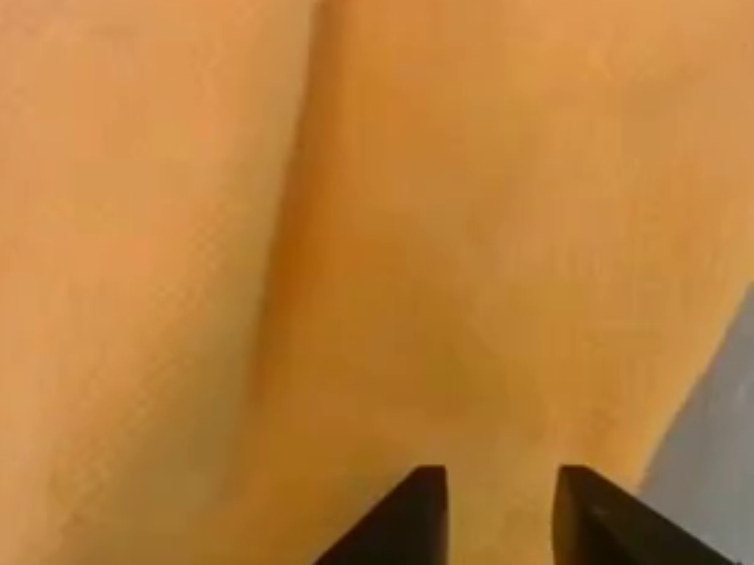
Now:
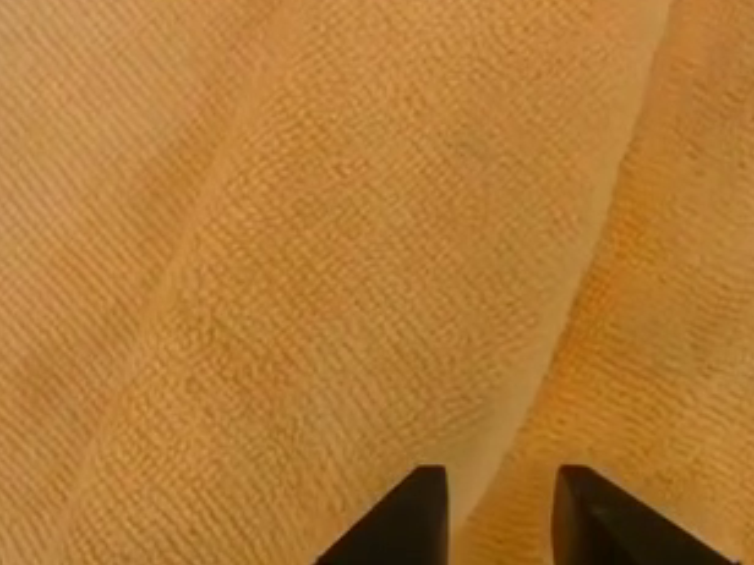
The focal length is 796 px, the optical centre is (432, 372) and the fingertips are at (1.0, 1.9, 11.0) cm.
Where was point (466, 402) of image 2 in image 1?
[181, 343]
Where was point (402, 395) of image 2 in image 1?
[96, 350]
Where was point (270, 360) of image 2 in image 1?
out of view
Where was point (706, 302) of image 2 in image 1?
[478, 164]
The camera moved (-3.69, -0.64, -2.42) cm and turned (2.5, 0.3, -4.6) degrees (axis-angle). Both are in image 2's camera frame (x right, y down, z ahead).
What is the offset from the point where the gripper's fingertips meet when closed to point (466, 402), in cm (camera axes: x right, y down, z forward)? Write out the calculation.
Match in image 1: (181, 343)
Lens distortion: small
Without the rotation = (181, 343) rotated by (-2.5, -0.3, 4.6) degrees = (178, 357)
Shift in x = 178 − 466 = -288 px
Pixels from centre = 178 − 432 = -254 px
Depth = (focal length × move right − pixels from centre × move ahead) / shift = (796 × (-3.69) − (-254) × (-2.42)) / (-288) = (-2937.24 − 614.68) / (-288) = -3551.92 / (-288) = 12.3 cm
Right of the camera = (x − centre x) × depth / focal length = (466 − 432) × 12.3 / 796 = 0.5 cm
Down from the camera = (y − centre y) × depth / focal length = (402 − 372) × 12.3 / 796 = 0.5 cm
From the fingertips = (right, down, depth) − fingertips = (0.5, 0.5, 12.3) − (1.0, 1.9, 11.0) = (-0.5, -1.4, 1.3) cm
Would closing now pinch that exact spot? no
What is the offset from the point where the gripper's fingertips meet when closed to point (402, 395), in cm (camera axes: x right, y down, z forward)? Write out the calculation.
Match in image 1: (96, 350)
Lens distortion: small
Without the rotation = (96, 350) rotated by (-2.5, -0.3, 4.6) degrees = (93, 358)
Shift in x = 93 − 402 = -309 px
Pixels from centre = 93 − 432 = -339 px
Depth = (focal length × move right − pixels from centre × move ahead) / shift = (796 × (-3.69) − (-339) × (-2.42)) / (-309) = (-2937.24 − 820.38) / (-309) = -3757.62 / (-309) = 12.2 cm
Right of the camera = (x − centre x) × depth / focal length = (402 − 432) × 12.2 / 796 = -0.5 cm
Down from the camera = (y − centre y) × depth / focal length = (395 − 372) × 12.2 / 796 = 0.4 cm
From the fingertips = (right, down, depth) − fingertips = (-0.5, 0.4, 12.2) − (1.0, 1.9, 11.0) = (-1.5, -1.5, 1.2) cm
Would closing now pinch that exact spot? no
